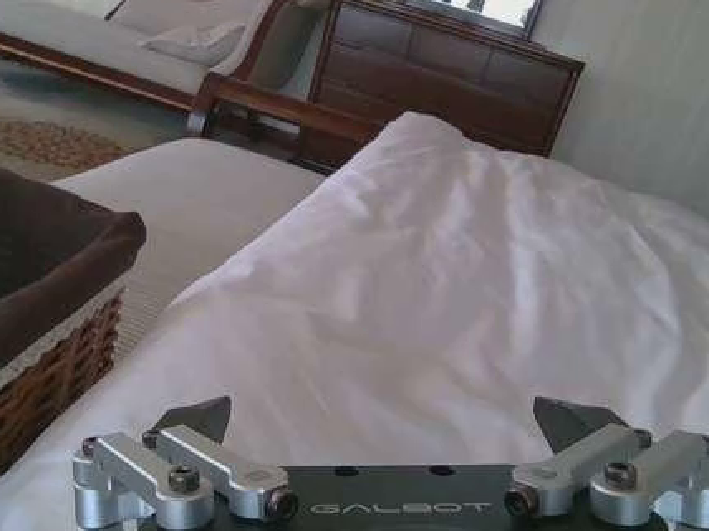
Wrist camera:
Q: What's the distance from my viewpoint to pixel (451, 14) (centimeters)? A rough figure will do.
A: 324 cm
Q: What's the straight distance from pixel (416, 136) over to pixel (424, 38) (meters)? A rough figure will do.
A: 1.76 m
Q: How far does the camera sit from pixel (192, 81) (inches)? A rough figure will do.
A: 113 in
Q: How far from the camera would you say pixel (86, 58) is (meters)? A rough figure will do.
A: 2.90 m
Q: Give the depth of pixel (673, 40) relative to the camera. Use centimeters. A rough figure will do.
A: 313 cm
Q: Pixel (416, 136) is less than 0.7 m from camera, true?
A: No
